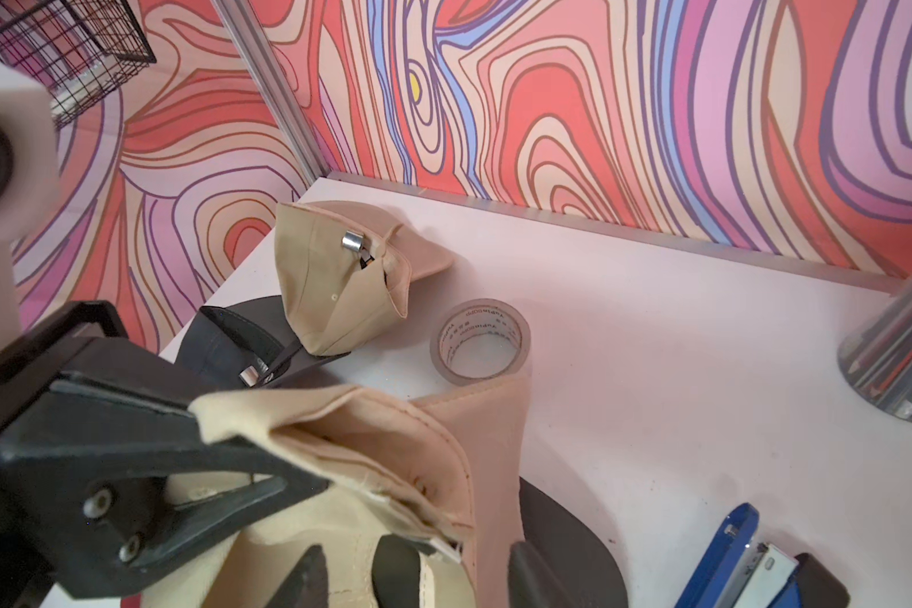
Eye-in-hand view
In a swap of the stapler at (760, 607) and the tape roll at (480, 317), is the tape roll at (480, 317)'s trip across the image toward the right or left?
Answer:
Right.
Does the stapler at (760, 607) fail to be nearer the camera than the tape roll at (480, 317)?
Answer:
No.
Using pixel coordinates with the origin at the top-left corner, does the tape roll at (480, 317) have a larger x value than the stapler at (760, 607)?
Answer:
No.
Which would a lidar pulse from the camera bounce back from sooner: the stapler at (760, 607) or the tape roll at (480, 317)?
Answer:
The stapler.
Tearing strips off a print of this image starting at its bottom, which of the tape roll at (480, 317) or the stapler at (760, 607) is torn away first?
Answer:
The stapler.
